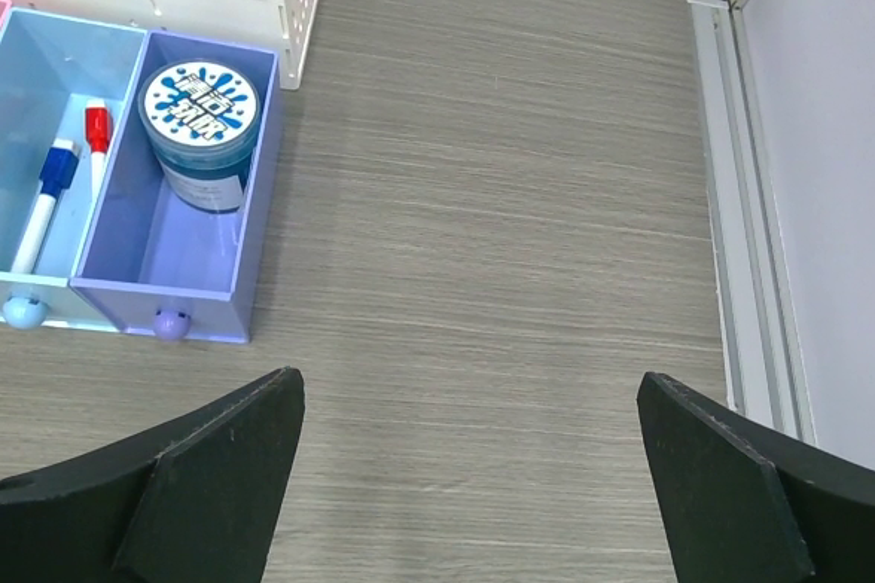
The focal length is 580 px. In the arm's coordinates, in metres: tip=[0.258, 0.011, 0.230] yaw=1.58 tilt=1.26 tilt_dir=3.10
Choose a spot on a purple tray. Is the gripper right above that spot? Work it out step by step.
Purple tray: pixel (167, 266)
Going straight down, the gripper lands at: (416, 477)
Error right in the image ≈ -0.162 m
Error up in the image ≈ 0.123 m
Image right, in the arm's axes = (cos(yaw), sin(yaw)) = (cos(1.58), sin(1.58)) = (-0.009, 1.000)
Image up, in the arm's axes = (-sin(yaw), cos(yaw)) = (-1.000, -0.009)
Move = error right × image right + error up × image up = -0.162 × (-0.009, 1.000) + 0.123 × (-1.000, -0.009) = (-0.122, -0.163) m
Target = tip + move = (0.258, 0.011) + (-0.122, -0.163) = (0.136, -0.152) m
Distance to move = √((-0.122)² + (-0.163)²) = 0.204 m
Lined up (within 0.02 m)? 0.204 ≥ 0.02, so no
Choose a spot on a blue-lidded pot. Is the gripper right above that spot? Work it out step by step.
Blue-lidded pot: pixel (200, 107)
Going straight down, the gripper lands at: (416, 477)
Error right in the image ≈ -0.134 m
Error up in the image ≈ 0.190 m
Image right, in the arm's axes = (cos(yaw), sin(yaw)) = (cos(1.58), sin(1.58)) = (-0.009, 1.000)
Image up, in the arm's axes = (-sin(yaw), cos(yaw)) = (-1.000, -0.009)
Move = error right × image right + error up × image up = -0.134 × (-0.009, 1.000) + 0.190 × (-1.000, -0.009) = (-0.189, -0.136) m
Target = tip + move = (0.258, 0.011) + (-0.189, -0.136) = (0.069, -0.125) m
Distance to move = √((-0.189)² + (-0.136)²) = 0.233 m
Lined up (within 0.02 m)? 0.233 ≥ 0.02, so no
